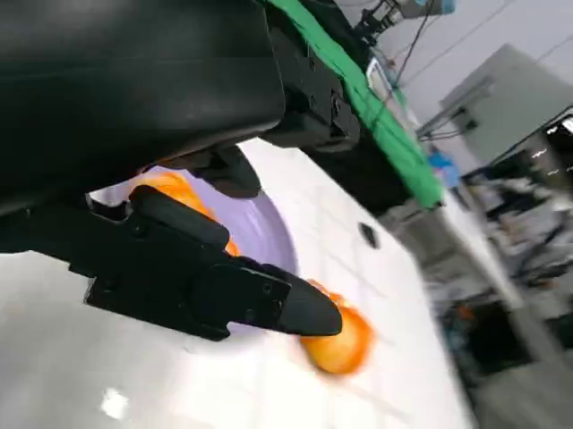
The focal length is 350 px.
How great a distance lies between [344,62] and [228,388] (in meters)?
0.882

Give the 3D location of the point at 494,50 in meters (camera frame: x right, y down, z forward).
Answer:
(1.190, -0.974, 2.039)

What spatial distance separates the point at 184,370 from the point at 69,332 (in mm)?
80

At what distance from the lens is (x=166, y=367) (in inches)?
9.39

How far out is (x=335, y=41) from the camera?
43.00 inches

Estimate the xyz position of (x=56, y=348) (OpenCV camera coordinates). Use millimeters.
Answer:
(-133, 76, 198)

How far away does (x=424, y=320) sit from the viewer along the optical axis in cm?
63.2

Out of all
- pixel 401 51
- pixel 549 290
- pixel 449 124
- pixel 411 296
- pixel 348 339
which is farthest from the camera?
pixel 549 290

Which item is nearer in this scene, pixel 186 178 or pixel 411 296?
pixel 186 178

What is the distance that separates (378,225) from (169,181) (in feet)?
1.726

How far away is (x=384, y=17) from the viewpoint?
3.805 feet

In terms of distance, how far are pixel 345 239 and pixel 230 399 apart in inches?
14.04

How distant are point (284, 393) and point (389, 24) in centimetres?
133.5

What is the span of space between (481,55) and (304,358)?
2318 millimetres

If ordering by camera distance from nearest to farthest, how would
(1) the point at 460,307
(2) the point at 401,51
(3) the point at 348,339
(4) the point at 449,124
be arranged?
(3) the point at 348,339, (4) the point at 449,124, (2) the point at 401,51, (1) the point at 460,307

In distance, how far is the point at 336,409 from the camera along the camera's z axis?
33.8 cm

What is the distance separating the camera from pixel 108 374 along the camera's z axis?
0.689 ft

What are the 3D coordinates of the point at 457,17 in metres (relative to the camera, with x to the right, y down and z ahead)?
(0.934, -1.119, 1.953)

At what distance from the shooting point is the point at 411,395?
17.83 inches

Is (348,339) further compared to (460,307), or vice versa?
(460,307)

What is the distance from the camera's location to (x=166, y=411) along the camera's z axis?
0.728 ft

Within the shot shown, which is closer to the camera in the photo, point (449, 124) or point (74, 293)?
point (74, 293)

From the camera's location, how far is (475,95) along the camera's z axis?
1458 mm
